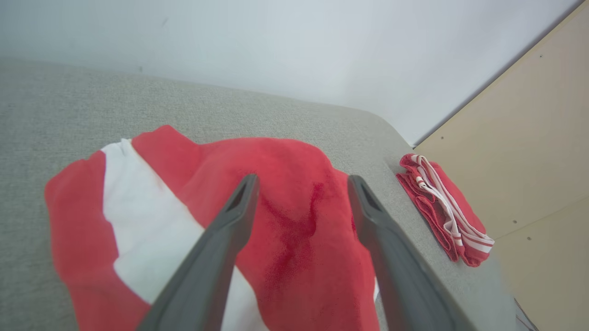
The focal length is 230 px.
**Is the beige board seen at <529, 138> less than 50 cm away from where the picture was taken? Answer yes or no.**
No

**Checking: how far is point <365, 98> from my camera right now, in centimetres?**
About 74.4 cm

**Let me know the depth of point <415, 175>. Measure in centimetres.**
About 35.5 cm

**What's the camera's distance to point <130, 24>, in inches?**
About 13.3 in

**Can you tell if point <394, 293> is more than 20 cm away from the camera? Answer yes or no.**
No

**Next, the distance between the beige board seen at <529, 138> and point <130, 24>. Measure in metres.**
About 1.130 m

